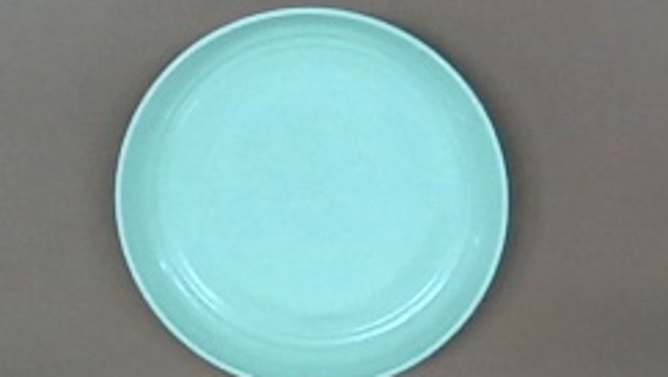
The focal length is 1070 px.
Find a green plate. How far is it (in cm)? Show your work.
Location: (309, 196)
Endpoints: (114, 200), (509, 200)
Size in the image = 509 - 114 = 395 px
Physical size ≈ 20.0 cm
Depth = focal length * physical size / size in the image = 1070 * 20.0 / 395 = 54.2 cm
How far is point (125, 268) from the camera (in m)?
0.572
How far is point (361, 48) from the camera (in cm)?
53.6
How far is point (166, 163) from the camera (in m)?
0.550
